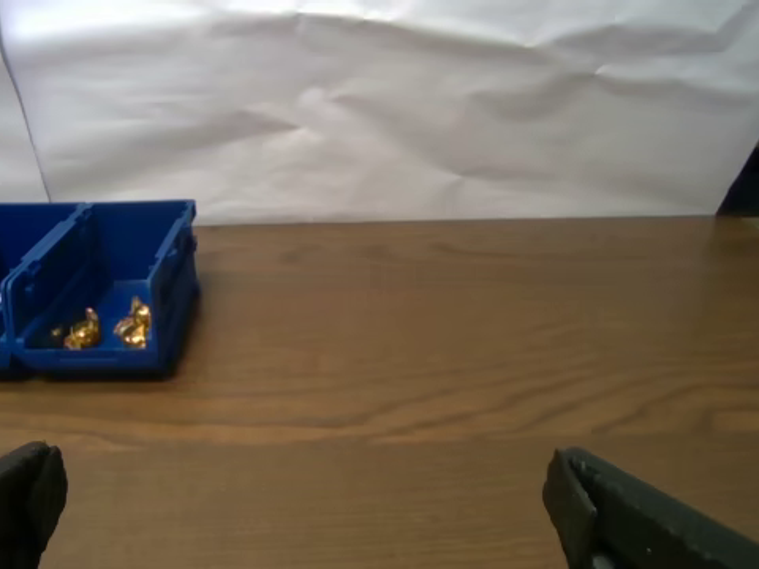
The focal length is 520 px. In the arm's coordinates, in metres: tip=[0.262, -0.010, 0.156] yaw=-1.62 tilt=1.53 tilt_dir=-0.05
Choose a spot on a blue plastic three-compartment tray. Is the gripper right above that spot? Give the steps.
Blue plastic three-compartment tray: at (68, 258)
Spot straight below the gripper: below the image
Gap right in the image ≈ -0.200 m
Gap up in the image ≈ 0.294 m
Image right, in the arm's axes = (cos(yaw), sin(yaw)) = (cos(-1.62), sin(-1.62)) = (-0.049, -0.999)
Image up, in the arm's axes = (-sin(yaw), cos(yaw)) = (0.999, -0.049)
Move = gap right * image right + gap up * image up = -0.200 * (-0.049, -0.999) + 0.294 * (0.999, -0.049) = (0.304, 0.185) m
Target = tip + move = (0.262, -0.010) + (0.304, 0.185) = (0.566, 0.175) m
Distance to move = sqrt(0.304^2 + 0.185^2) = 0.356 m
Lined up (within 0.02 m)? 0.356 >= 0.02, so no
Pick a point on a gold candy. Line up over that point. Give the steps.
Gold candy: at (132, 329)
Spot straight below the gripper: below the image
Gap right in the image ≈ -0.148 m
Gap up in the image ≈ 0.262 m
Image right, in the arm's axes = (cos(yaw), sin(yaw)) = (cos(-1.62), sin(-1.62)) = (-0.049, -0.999)
Image up, in the arm's axes = (-sin(yaw), cos(yaw)) = (0.999, -0.049)
Move = gap right * image right + gap up * image up = -0.148 * (-0.049, -0.999) + 0.262 * (0.999, -0.049) = (0.269, 0.135) m
Target = tip + move = (0.262, -0.010) + (0.269, 0.135) = (0.531, 0.125) m
Distance to move = sqrt(0.269^2 + 0.135^2) = 0.301 m
Lined up before moving (within 0.02 m)? 0.301 >= 0.02, so no
